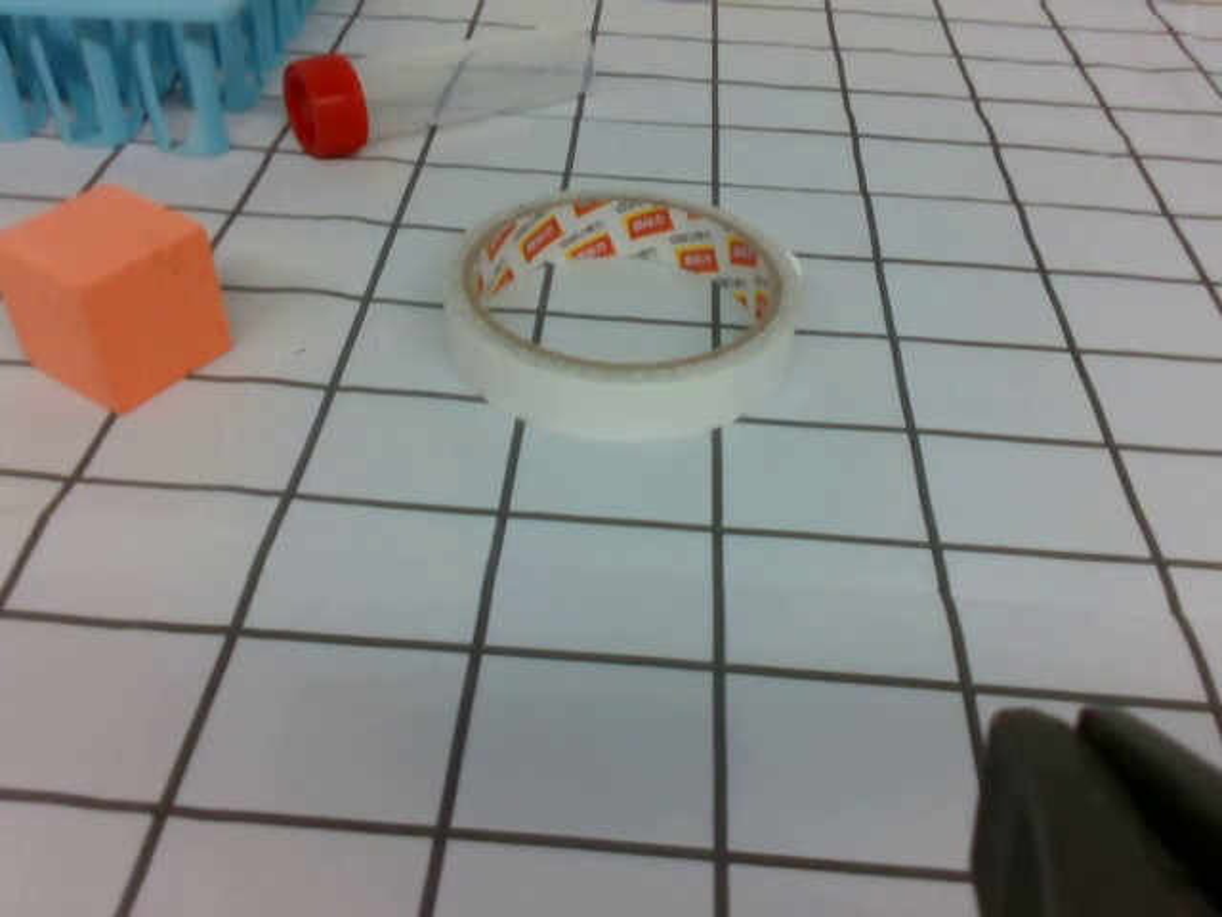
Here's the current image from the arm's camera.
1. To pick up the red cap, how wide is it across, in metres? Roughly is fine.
0.03
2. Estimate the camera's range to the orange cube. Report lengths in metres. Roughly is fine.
0.27
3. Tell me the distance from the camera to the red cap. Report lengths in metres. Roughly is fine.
0.38
